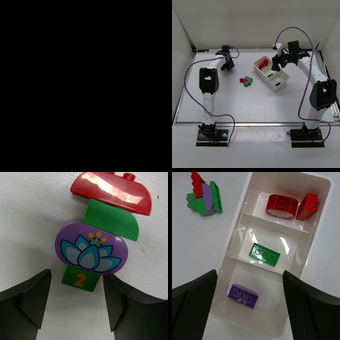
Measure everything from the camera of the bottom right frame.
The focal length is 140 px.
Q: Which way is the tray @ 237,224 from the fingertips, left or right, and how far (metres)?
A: left 0.026
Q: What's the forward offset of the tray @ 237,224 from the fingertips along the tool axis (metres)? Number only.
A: 0.120
